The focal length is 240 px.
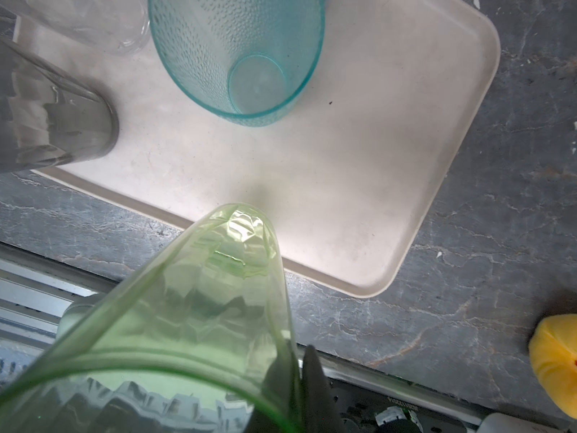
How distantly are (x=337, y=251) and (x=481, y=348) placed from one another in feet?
0.757

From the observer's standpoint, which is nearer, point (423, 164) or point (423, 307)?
point (423, 164)

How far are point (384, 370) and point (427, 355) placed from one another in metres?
0.057

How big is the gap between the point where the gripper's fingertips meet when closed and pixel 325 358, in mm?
228

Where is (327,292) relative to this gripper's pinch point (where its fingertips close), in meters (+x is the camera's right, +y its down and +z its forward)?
(0.040, 0.030, 0.178)

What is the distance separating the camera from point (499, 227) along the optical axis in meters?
0.264

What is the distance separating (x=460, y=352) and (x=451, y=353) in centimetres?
1.3

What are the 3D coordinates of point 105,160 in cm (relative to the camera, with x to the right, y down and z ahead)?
(-16.9, -4.9, 23.4)

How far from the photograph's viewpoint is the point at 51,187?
0.241 meters

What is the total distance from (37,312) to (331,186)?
1.085 ft

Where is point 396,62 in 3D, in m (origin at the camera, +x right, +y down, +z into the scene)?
(0.102, -0.135, 0.223)

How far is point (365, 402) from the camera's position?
0.946 ft

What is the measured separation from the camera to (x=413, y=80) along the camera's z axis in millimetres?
227

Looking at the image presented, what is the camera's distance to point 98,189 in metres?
0.238

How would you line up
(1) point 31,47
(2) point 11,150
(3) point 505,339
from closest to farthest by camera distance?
(2) point 11,150, (1) point 31,47, (3) point 505,339

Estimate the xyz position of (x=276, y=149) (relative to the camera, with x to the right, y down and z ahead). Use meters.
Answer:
(-0.012, -0.060, 0.236)

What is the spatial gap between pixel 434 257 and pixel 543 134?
0.537 feet

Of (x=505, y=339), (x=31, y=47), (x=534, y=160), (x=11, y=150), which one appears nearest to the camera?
(x=11, y=150)

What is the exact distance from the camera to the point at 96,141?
0.201m

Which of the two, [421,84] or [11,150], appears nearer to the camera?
[11,150]

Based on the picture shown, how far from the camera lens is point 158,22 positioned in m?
0.116

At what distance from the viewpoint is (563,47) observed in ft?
0.746

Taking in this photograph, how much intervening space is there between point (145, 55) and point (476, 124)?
32.1 centimetres

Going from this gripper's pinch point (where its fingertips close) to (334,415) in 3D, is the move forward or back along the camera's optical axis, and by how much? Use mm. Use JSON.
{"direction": "back", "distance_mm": 34}

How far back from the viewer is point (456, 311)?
0.284 m

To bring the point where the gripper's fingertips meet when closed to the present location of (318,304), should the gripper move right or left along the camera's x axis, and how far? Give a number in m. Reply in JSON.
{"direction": "right", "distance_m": 0.030}
